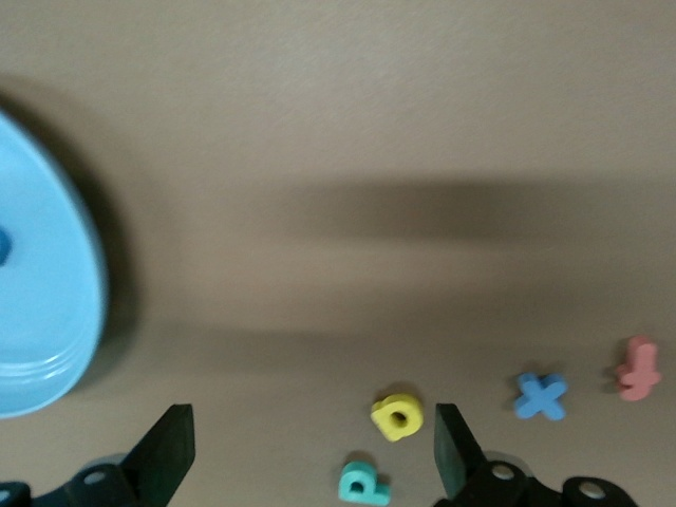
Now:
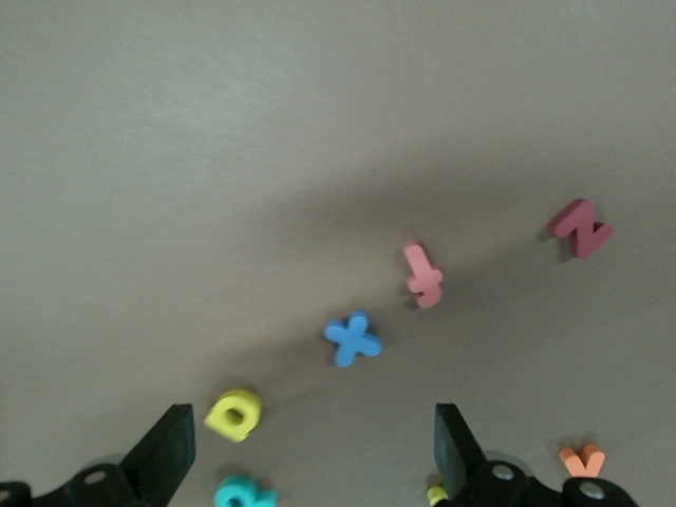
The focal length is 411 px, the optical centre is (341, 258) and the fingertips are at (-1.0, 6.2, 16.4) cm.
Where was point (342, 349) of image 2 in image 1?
[530, 403]
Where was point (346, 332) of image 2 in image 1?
[541, 391]
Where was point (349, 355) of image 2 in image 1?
[531, 410]
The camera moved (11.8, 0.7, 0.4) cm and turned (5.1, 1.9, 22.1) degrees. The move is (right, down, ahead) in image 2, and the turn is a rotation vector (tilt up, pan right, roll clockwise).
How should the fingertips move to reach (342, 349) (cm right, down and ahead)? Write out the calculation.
Match in image 1: (530, 403)
Lens distortion: small
With the camera's turn undone = (530, 403) rotated by (-5.1, -1.9, -22.1) degrees = (567, 360)
Disparity in x = 567 - 342 = 225 px
Pixels from centre = 567 - 341 = 226 px
Depth = (focal length * move right - pixels from centre * move ahead) / disparity = (411 * 11.8 - 226 * 0.4) / 225 = (4849.8 - 90.4) / 225 = 4759.4 / 225 = 21.2 cm
Right of the camera = (x - centre x) * depth / focal length = (342 - 341) * 21.2 / 411 = 0.1 cm
Down from the camera = (y - centre y) * depth / focal length = (349 - 258) * 21.2 / 411 = 4.7 cm
From the fingertips = (right, down, depth) - fingertips = (0.1, 4.7, 21.2) - (-1.0, 6.2, 16.4) = (1.1, -1.5, 4.8) cm
Between the fingers? no
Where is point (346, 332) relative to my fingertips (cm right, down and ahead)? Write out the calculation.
Match in image 1: (541, 391)
Lens distortion: small
With the camera's turn undone = (541, 391) rotated by (-5.1, -1.9, -22.1) degrees = (572, 345)
Disparity in x = 572 - 346 = 226 px
Pixels from centre = 572 - 341 = 231 px
Depth = (focal length * move right - pixels from centre * move ahead) / disparity = (411 * 11.8 - 231 * 0.4) / 226 = (4849.8 - 92.4) / 226 = 4757.4 / 226 = 21.1 cm
Right of the camera = (x - centre x) * depth / focal length = (346 - 341) * 21.1 / 411 = 0.3 cm
Down from the camera = (y - centre y) * depth / focal length = (332 - 258) * 21.1 / 411 = 3.8 cm
From the fingertips = (right, down, depth) - fingertips = (0.3, 3.8, 21.1) - (-1.0, 6.2, 16.4) = (1.3, -2.4, 4.7) cm
Between the fingers? no
